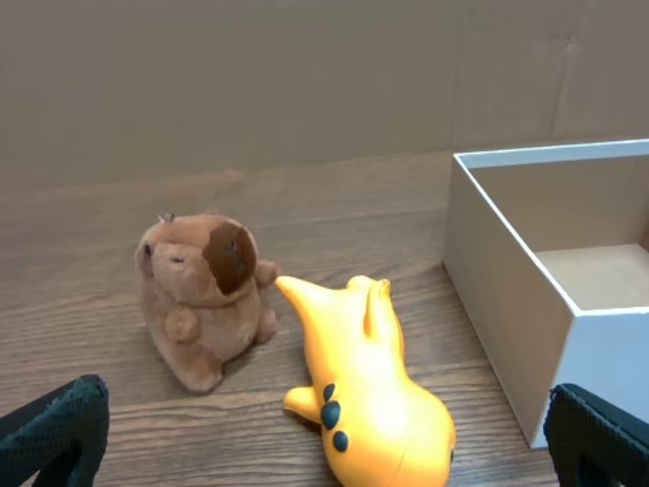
Hauling the brown plush toy at (206, 295) over to the yellow toy at (370, 396), which side of the brown plush toy at (206, 295) is the leading side, left or right?
Right
If a tool sweeps the brown plush toy at (206, 295) leftward in the camera image, does the brown plush toy at (206, 295) get closer to the yellow toy at (370, 396)?
No
